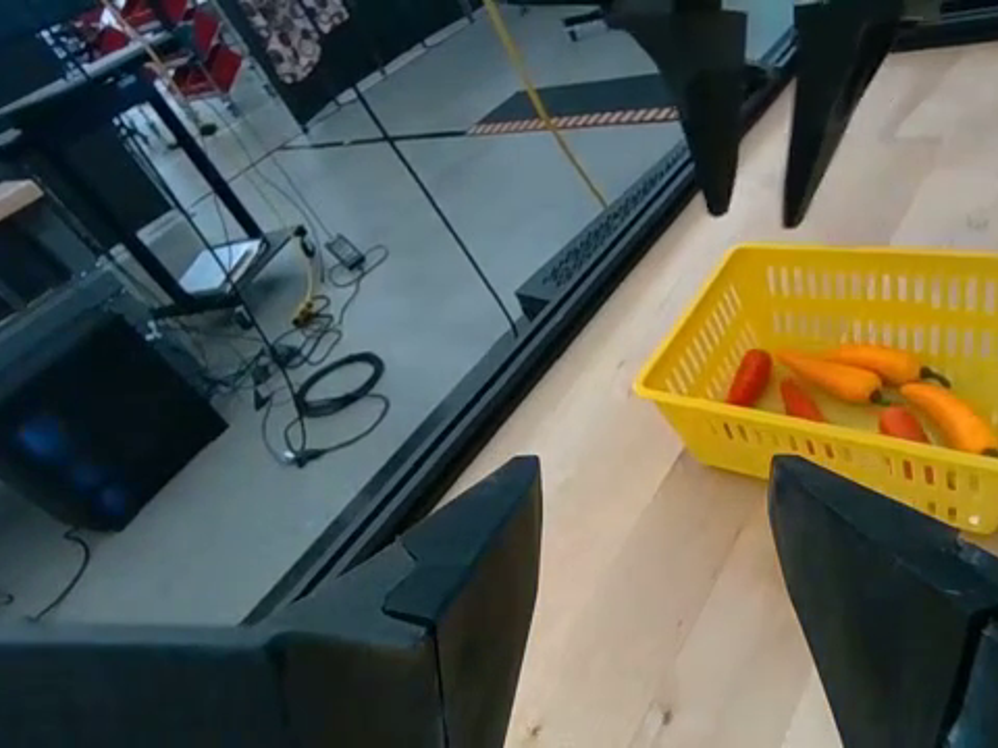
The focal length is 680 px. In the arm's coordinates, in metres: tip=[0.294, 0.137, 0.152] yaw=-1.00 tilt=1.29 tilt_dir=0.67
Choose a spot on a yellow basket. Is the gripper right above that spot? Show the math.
Yellow basket: at (976, 310)
Going straight down, the gripper lands: below the picture
Error right in the picture ≈ 0.123 m
Error up in the picture ≈ 0.172 m
Picture right, in the arm's axes = (cos(yaw), sin(yaw)) = (cos(-1.00), sin(-1.00)) = (0.540, -0.841)
Picture up, in the arm's axes = (-sin(yaw), cos(yaw)) = (0.841, 0.540)
Move = error right × picture right + error up × picture up = 0.123 × (0.540, -0.841) + 0.172 × (0.841, 0.540) = (0.211, -0.011) m
New position = tip + move = (0.294, 0.137) + (0.211, -0.011) = (0.505, 0.126) m
Length of the move = √(0.211² + (-0.011)²) = 0.211 m
Lined up (within 0.02 m)? 0.211 ≥ 0.02, so no
